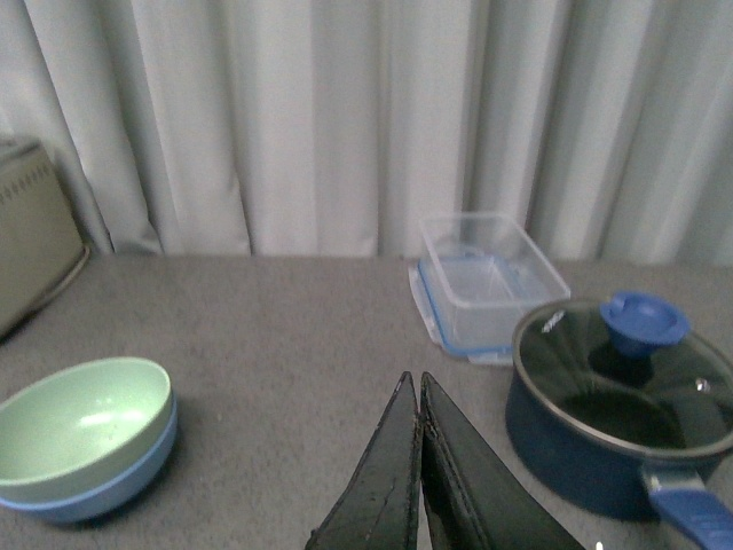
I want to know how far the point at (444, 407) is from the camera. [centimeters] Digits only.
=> 8.7
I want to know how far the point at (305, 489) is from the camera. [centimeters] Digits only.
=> 36.6
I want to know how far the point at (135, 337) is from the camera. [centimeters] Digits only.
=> 53.3
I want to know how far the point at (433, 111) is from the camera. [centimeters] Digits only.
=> 57.6
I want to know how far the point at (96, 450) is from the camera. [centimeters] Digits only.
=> 38.9
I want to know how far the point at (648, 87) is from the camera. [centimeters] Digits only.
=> 57.7
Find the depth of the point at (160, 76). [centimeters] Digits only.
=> 53.1
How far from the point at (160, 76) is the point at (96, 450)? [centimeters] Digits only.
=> 41.2
